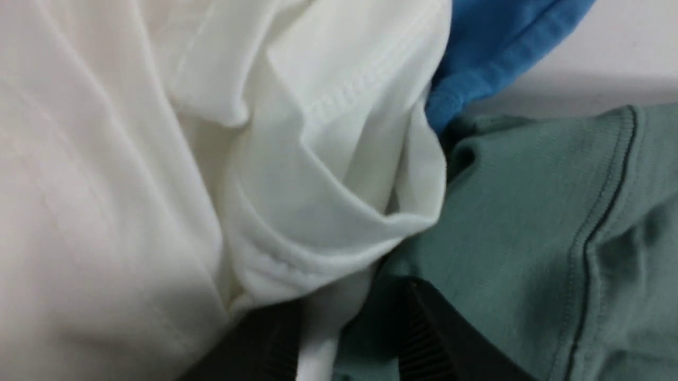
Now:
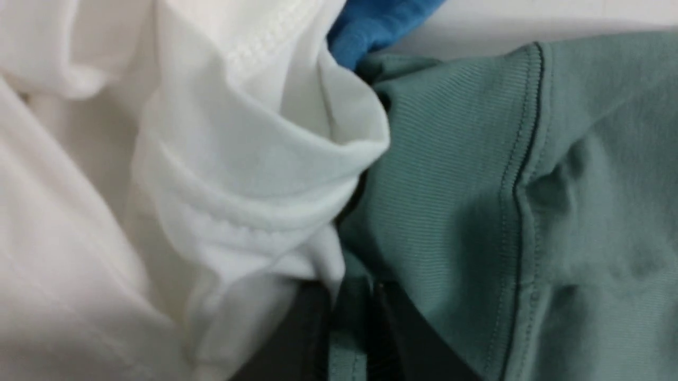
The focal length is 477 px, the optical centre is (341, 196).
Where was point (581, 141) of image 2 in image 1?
[662, 207]
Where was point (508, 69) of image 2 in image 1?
[597, 135]
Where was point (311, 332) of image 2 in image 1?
on the gripper
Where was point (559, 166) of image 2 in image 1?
[633, 228]
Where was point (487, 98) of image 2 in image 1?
[574, 160]
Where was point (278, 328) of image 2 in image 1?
on the gripper
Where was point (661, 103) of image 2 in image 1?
out of view
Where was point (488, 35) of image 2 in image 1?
[575, 98]
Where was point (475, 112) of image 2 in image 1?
[561, 173]
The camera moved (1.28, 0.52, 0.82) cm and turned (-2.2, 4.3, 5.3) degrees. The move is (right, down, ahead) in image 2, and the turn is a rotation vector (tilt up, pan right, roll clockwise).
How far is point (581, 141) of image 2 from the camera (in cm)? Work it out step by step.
Match in image 1: (662, 207)
Lens distortion: small
With the camera's turn undone = (662, 207) rotated by (2.2, -4.3, -5.3) degrees = (612, 162)
Disparity in x = 612 - 581 = 31 px
Pixels from centre = 612 - 341 = 271 px
Depth = (focal length · move right - pixels from centre · move ahead) / disparity = (477 · 1.28 - 271 · 0.82) / 31 = (610.56 - 222.22) / 31 = 388.34 / 31 = 12.5 cm
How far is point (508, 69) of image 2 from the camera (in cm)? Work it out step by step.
Match in image 1: (597, 135)
Lens distortion: small
With the camera's turn undone = (597, 135) rotated by (2.2, -4.3, -5.3) degrees = (547, 98)
Disparity in x = 547 - 508 = 39 px
Pixels from centre = 547 - 341 = 206 px
Depth = (focal length · move right - pixels from centre · move ahead) / disparity = (477 · 1.28 - 206 · 0.82) / 39 = (610.56 - 168.92) / 39 = 441.64 / 39 = 11.3 cm
